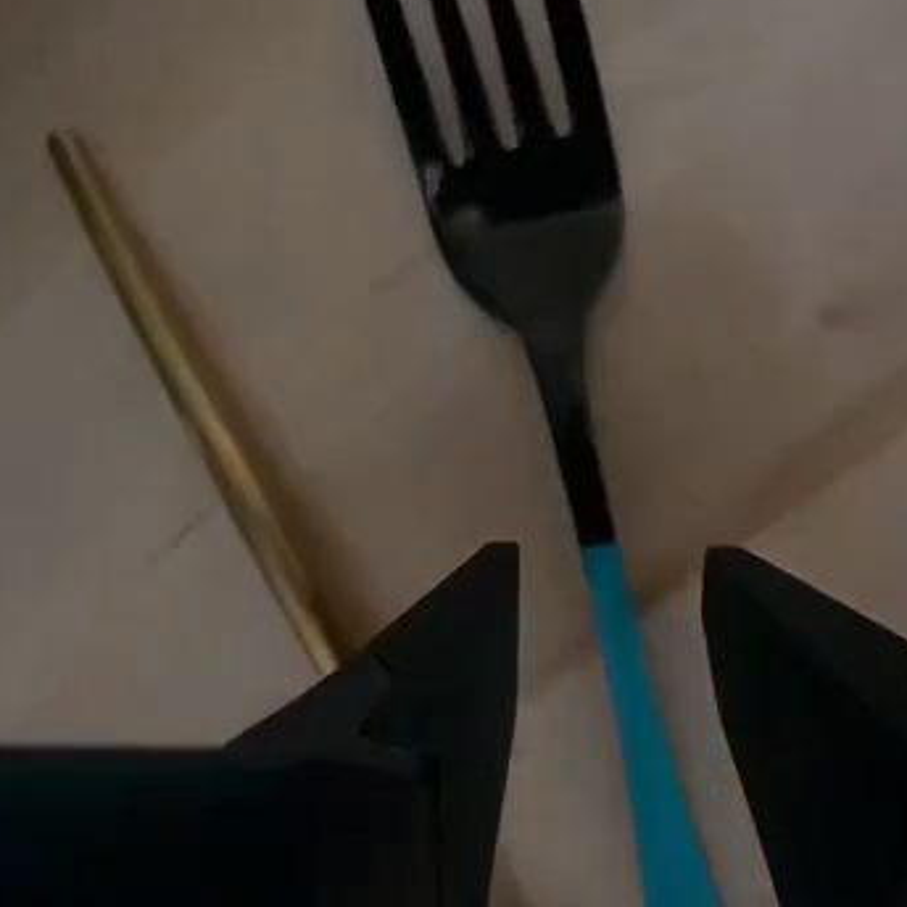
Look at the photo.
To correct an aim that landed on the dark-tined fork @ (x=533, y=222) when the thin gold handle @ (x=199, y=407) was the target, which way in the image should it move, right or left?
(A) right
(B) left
B

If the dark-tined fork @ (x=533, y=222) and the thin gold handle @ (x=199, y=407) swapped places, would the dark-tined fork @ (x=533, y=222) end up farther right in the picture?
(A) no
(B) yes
A

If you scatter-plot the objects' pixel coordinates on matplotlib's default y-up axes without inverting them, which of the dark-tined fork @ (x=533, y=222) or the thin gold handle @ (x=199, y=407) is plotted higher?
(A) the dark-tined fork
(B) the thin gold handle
B

